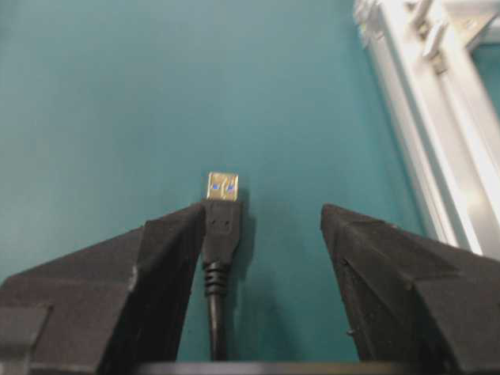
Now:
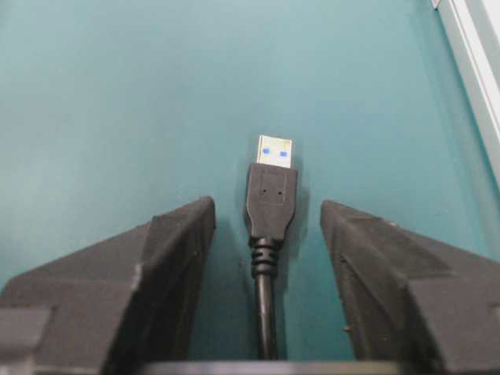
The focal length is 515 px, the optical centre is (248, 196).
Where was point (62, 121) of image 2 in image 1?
[56, 204]
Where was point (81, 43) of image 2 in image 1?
[71, 136]
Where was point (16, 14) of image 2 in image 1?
[16, 115]
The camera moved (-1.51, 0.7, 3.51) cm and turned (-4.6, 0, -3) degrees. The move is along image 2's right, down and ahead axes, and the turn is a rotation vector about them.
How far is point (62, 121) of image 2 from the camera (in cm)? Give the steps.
Match in image 1: (56, 204)
Lens distortion: small
Corrected for the turn = (56, 204) rotated by (4.6, 0, 3) degrees = (56, 153)
Parallax in y = 153 − 121 = 32 px
Pixels from centre = 153 − 196 = -43 px
Depth = (focal length × move down − pixels from centre × move ahead) ÷ parallax = (515 × 0.7 − (-43) × 3.51) ÷ 32 = (360.5 − (-150.93)) ÷ 32 = 511.43 ÷ 32 = 16.0 cm
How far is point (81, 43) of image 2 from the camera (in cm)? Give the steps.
Match in image 1: (71, 136)
Lens distortion: small
Corrected for the turn = (71, 136) rotated by (4.6, 0, 3) degrees = (73, 84)
Parallax in y = 84 − 43 = 41 px
Pixels from centre = 84 − 196 = -112 px
Depth = (focal length × move down − pixels from centre × move ahead) ÷ parallax = (515 × 0.7 − (-112) × 3.51) ÷ 41 = (360.5 − (-393.12)) ÷ 41 = 753.62 ÷ 41 = 18.4 cm
